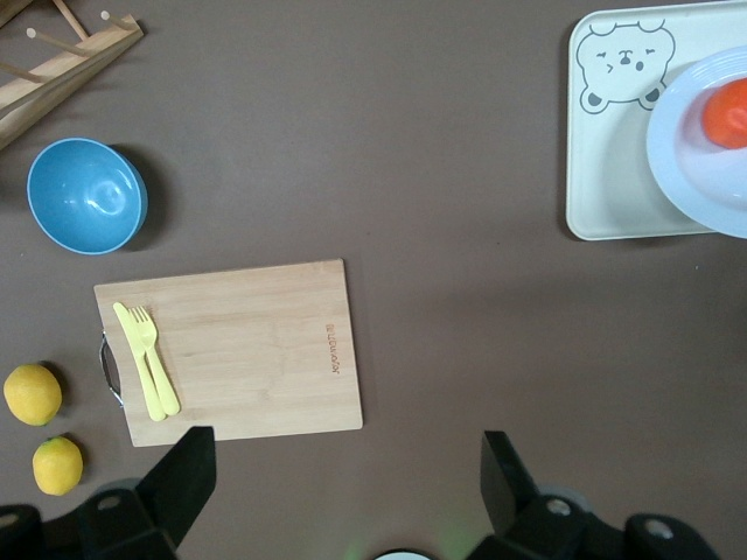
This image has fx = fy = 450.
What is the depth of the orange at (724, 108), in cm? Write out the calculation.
Real size ≈ 7.2 cm
Edges: (724, 85), (724, 147)
Size in pixels = 147 − 85 = 62 px
Depth = focal length × real size ÷ size in pixels = 450 × 7.2 ÷ 62 = 52.3 cm
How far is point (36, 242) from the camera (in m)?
0.591
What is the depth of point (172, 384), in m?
0.619
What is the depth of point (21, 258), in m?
0.596
